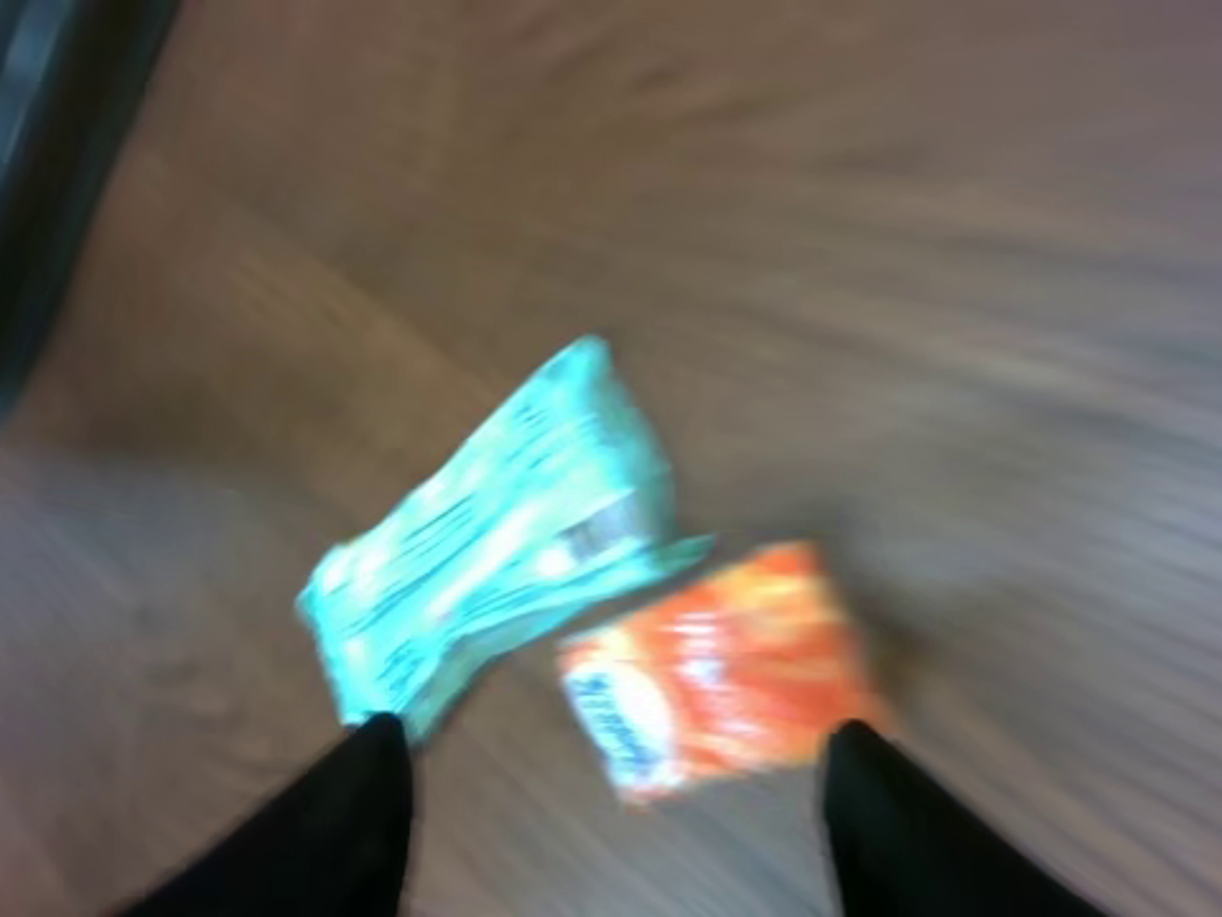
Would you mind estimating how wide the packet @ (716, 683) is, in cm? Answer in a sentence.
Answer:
I'd say 4.8 centimetres.
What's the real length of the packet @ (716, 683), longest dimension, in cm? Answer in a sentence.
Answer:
I'd put the packet @ (716, 683) at 7.5 centimetres.
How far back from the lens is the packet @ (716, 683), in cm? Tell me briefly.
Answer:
20.9 centimetres.
